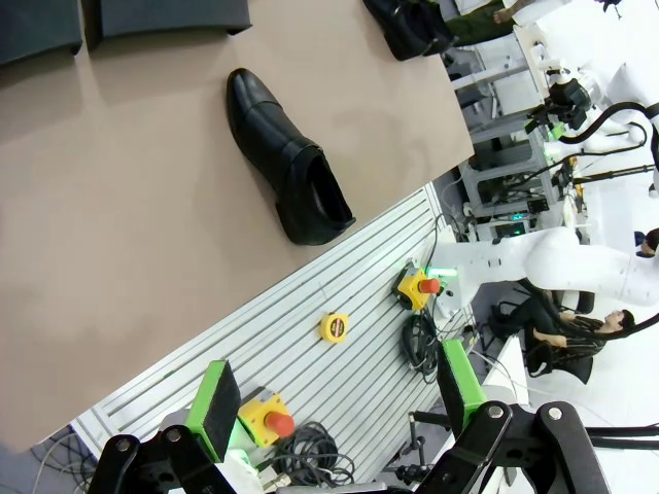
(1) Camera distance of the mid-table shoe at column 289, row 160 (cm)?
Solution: 45.9 centimeters
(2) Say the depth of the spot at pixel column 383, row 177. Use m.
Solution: 0.707 meters
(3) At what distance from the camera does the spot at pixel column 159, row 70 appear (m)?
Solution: 0.418 meters
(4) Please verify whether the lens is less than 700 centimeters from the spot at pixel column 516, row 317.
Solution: yes
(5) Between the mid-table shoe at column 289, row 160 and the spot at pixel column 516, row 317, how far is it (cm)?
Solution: 279.3 centimeters
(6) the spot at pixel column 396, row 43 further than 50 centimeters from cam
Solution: yes
